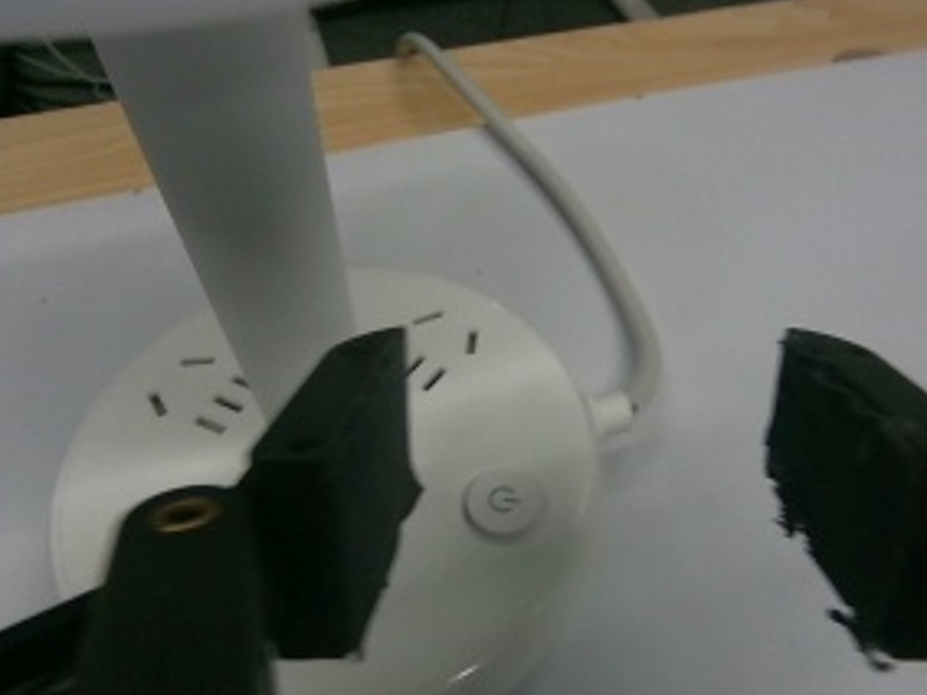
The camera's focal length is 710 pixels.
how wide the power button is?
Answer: 1.6 cm
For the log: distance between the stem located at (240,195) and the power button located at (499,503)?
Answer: 8.2 cm
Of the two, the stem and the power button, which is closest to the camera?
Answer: the stem
